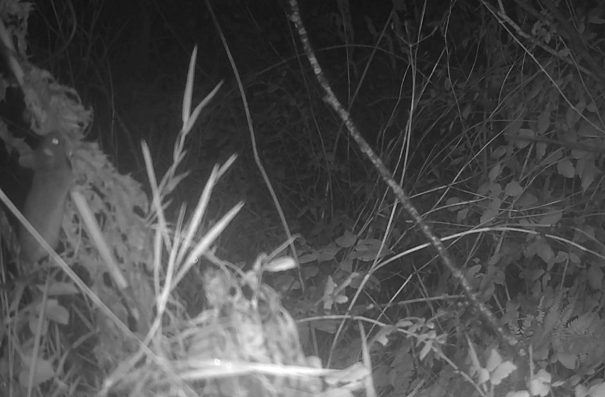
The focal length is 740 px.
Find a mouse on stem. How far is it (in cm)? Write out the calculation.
Pixel: (46, 196)
Edge pixels: (32, 263), (57, 133)
Size in the image = sqrt((57 - 32)^2 + (263 - 133)^2) = 132 px
Actual size: about 9.5 cm
Distance = focal length * actual size / size in the image = 740 * 9.5 / 132 = 53.3 cm
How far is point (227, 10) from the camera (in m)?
0.617
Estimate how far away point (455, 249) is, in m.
0.622
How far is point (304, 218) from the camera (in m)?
0.634
